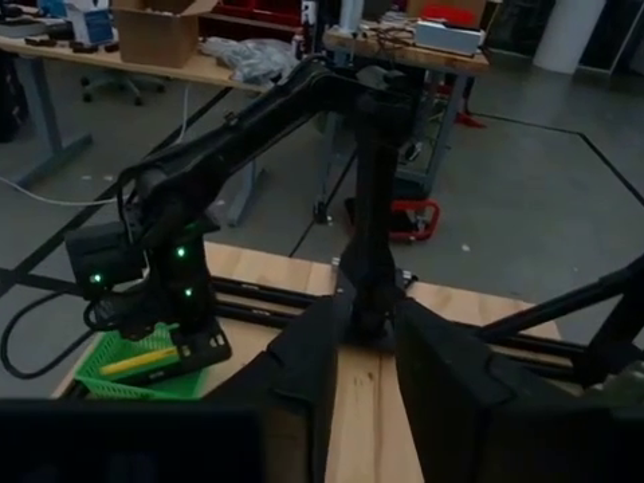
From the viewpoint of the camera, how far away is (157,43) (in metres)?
2.037

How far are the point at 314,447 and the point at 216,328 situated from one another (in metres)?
0.470

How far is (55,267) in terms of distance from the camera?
199.0 cm

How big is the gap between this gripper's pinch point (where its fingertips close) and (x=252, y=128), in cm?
36.6

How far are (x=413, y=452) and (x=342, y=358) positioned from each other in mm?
171

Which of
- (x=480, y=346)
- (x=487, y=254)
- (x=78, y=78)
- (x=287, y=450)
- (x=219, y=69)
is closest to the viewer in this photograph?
(x=287, y=450)

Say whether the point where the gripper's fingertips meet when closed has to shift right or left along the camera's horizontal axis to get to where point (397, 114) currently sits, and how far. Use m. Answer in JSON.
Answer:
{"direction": "right", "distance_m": 0.069}

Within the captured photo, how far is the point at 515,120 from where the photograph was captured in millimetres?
4353

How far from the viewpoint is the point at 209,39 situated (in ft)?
7.636

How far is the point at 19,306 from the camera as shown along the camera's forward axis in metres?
1.776

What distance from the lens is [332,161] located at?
262.3cm

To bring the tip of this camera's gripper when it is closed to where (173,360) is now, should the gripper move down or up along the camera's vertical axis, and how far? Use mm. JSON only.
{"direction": "down", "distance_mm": 140}

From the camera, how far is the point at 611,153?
156.17 inches

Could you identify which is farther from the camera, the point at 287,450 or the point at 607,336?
the point at 607,336

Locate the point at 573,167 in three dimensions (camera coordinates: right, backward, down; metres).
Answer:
(2.117, -3.582, -0.626)

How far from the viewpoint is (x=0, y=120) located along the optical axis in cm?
285.6

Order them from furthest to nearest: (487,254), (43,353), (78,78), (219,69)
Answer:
(78,78) > (487,254) > (219,69) > (43,353)

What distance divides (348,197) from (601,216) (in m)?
1.796

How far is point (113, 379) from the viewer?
560 mm

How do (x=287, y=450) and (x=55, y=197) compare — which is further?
(x=55, y=197)

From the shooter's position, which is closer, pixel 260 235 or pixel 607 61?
pixel 260 235

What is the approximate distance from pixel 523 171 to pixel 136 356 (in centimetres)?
341.0

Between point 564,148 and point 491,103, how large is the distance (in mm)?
1102

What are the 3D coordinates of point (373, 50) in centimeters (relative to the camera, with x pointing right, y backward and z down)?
(23.4, -195.6, -86.3)

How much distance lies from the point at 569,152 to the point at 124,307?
427.5 centimetres

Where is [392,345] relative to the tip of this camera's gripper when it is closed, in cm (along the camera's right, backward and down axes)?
(10.0, -57.9, 14.6)

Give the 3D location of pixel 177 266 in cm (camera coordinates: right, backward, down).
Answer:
(-15.7, -47.6, 2.7)
